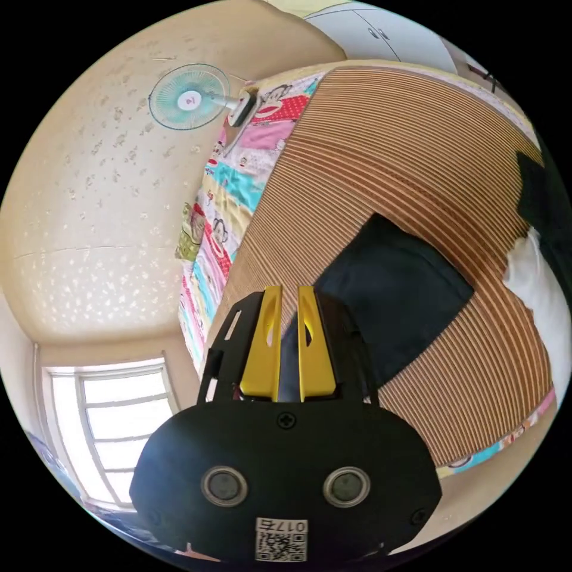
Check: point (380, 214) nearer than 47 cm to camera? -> yes
